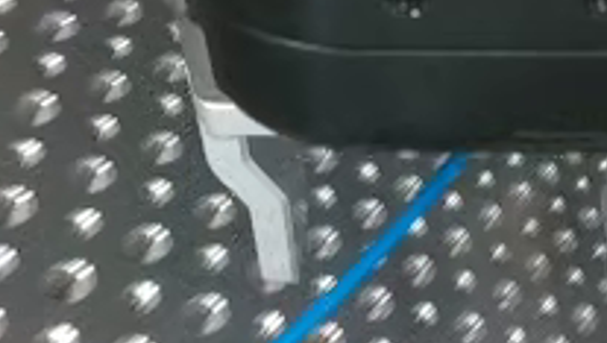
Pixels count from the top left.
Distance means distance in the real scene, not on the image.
How far is the spot at pixel (124, 10) to the spot at pixel (83, 139)?
5.0 cm
For the log: distance between the spot at pixel (80, 4) and the spot at pixel (458, 19)?
17.1 cm
Which is more close to camera, the spot at pixel (80, 4) or the spot at pixel (133, 203)?
the spot at pixel (133, 203)
Distance of the spot at pixel (458, 19) from the lens?
8.0 cm
